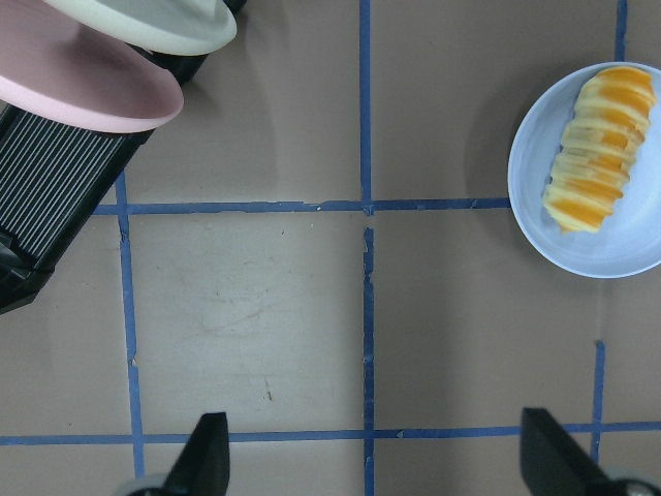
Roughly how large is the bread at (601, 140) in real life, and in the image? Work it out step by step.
Real span ≈ 15.3 cm
Endpoints: (566, 231), (630, 67)
Span in pixels = √((630 - 566)² + (231 - 67)²) = 176 px
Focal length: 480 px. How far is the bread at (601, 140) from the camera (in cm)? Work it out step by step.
Depth = focal length · real span / span in pixels = 480 · 15.3 / 176 = 41.7 cm
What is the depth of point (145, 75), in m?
0.409
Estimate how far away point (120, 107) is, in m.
0.343
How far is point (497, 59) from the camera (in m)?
0.457
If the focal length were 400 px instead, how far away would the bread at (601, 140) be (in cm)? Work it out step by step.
Depth = focal length · real span / span in pixels = 400 · 15.3 / 176 = 34.8 cm
